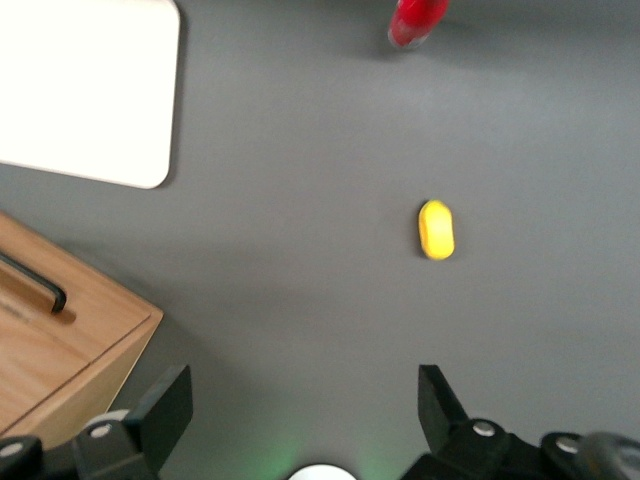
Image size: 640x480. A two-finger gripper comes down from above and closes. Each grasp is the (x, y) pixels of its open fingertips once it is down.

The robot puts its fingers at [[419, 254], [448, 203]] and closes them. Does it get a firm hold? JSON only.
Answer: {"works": true}

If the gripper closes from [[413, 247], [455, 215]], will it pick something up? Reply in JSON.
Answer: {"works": true}

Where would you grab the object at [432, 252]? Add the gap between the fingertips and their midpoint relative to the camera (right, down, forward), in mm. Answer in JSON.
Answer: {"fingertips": [[412, 230], [454, 226]], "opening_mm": 61, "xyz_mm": [158, -18, 559]}

